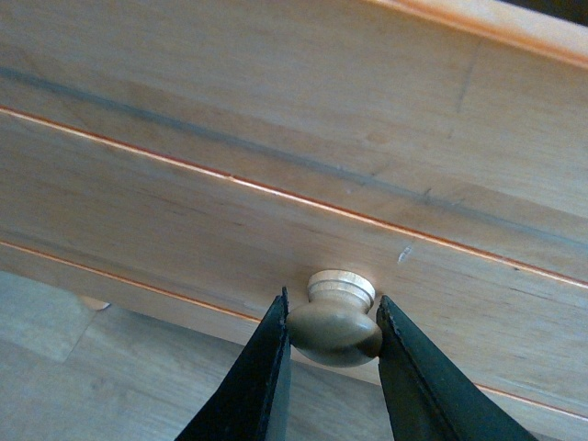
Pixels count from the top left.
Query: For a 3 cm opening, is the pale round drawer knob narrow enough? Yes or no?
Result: yes
